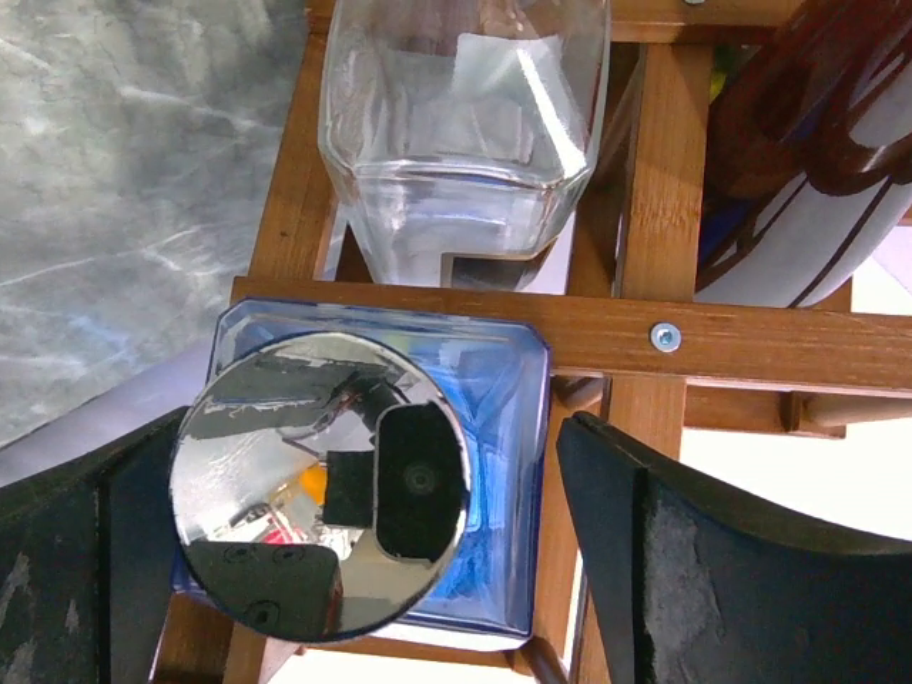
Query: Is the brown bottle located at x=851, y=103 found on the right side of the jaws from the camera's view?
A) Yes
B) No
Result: A
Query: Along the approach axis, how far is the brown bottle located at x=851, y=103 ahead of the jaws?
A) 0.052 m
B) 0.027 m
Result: A
